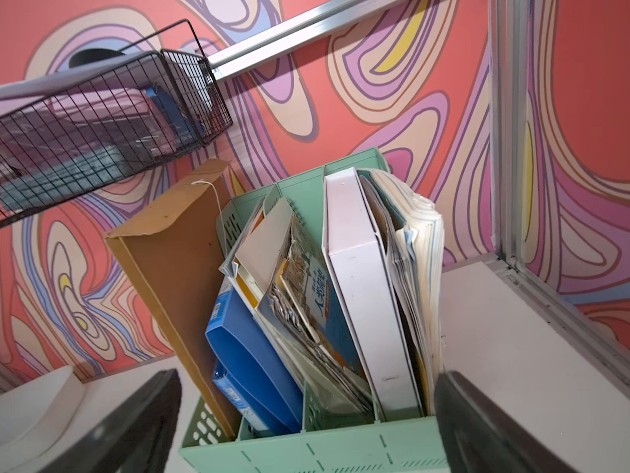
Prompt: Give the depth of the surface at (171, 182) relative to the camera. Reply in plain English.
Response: I'd estimate 19.4 in.

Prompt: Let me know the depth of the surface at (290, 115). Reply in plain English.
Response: Estimated at 18.1 in.

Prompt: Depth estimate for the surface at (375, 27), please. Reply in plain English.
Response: It's about 16.2 in away.

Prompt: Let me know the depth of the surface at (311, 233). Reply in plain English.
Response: The surface at (311, 233) sits about 17.5 in away.

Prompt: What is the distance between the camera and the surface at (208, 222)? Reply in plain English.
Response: It's about 13.6 in away.

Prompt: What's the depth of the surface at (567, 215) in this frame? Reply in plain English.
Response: It's 15.7 in away.

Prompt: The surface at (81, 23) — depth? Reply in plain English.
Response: 15.5 in, roughly.

